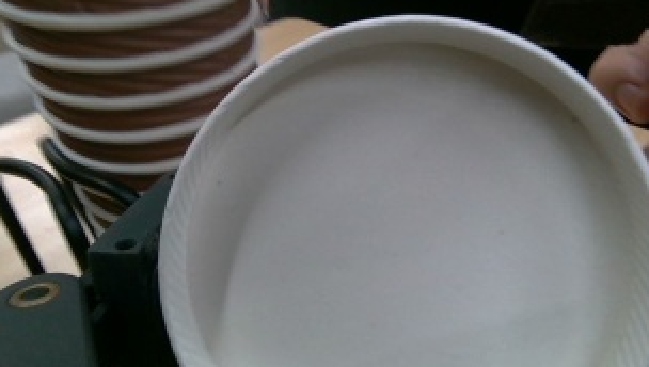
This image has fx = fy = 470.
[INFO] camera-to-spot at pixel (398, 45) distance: 8 cm
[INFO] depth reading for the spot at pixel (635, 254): 7 cm
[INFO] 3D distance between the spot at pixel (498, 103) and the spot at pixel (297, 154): 4 cm
